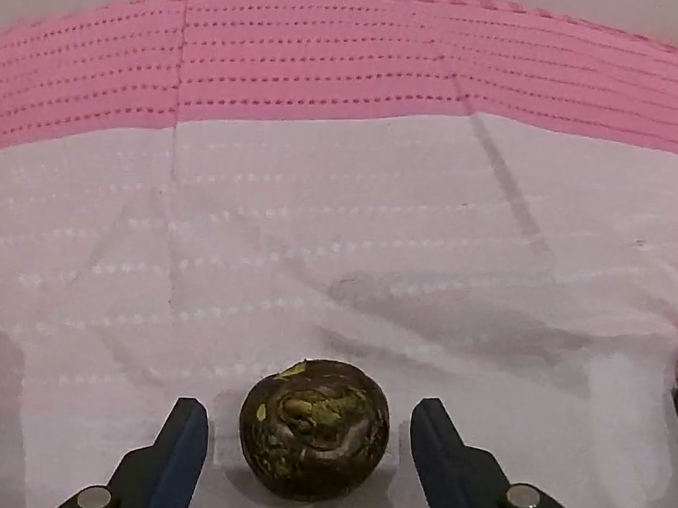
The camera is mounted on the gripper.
Operator: I'm about to grab the dark brown fruit at pixel (312, 421). How wide is it? Measure in inches. Just the number.
Robot: 1.5
